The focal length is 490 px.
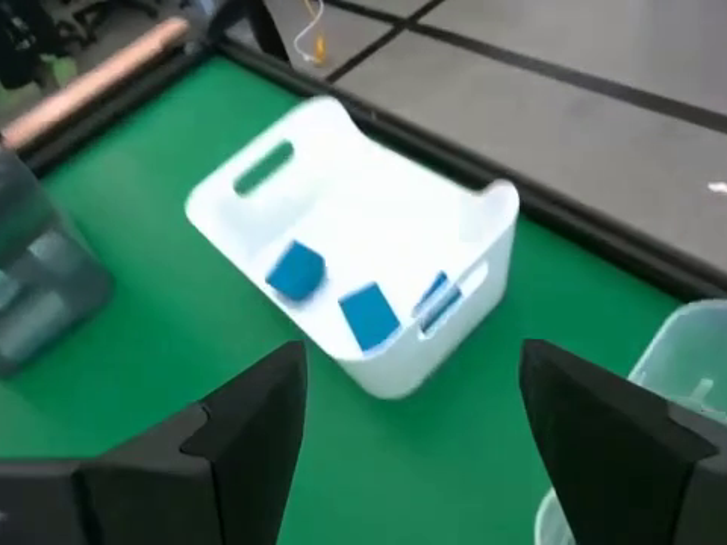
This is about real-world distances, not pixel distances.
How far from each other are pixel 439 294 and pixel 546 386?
0.151m

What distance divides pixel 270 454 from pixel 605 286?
28.7cm

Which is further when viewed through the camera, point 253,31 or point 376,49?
point 376,49

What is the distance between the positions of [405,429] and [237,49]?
50.7 centimetres

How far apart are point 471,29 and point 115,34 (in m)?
2.188

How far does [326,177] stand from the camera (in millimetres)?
402

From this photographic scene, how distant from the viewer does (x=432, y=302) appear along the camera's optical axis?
240 mm

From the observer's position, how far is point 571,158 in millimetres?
1477

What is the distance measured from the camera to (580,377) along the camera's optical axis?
8.4 centimetres

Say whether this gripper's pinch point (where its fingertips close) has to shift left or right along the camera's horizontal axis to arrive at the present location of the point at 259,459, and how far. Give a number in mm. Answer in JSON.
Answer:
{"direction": "left", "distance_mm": 26}

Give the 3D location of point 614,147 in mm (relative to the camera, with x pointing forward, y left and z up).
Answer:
(1456, -747, 372)

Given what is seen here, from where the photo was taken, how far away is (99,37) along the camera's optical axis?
2.974 metres

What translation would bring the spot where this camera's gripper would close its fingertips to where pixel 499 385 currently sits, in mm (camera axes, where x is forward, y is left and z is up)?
(182, -70, -48)

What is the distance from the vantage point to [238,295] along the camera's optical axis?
386 mm

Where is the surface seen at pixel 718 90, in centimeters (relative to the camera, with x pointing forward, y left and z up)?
(147.8, -108.0, 55.5)

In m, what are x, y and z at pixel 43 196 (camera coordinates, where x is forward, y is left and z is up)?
(0.452, 0.298, 0.071)

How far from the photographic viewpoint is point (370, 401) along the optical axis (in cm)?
30.7

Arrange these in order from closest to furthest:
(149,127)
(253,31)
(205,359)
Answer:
(205,359) < (149,127) < (253,31)

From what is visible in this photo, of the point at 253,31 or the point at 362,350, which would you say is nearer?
the point at 362,350

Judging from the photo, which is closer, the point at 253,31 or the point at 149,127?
the point at 149,127

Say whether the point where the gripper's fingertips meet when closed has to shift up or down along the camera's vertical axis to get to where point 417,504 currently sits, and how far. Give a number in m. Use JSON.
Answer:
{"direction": "down", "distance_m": 0.107}

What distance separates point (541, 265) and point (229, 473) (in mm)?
304

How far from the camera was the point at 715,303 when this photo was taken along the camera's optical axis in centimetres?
20.3

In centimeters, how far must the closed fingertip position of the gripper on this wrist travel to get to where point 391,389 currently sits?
18.4

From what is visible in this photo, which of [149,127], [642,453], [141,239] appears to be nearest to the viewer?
[642,453]

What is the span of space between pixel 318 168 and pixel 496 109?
1.472 metres

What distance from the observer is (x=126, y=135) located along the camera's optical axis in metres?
0.573
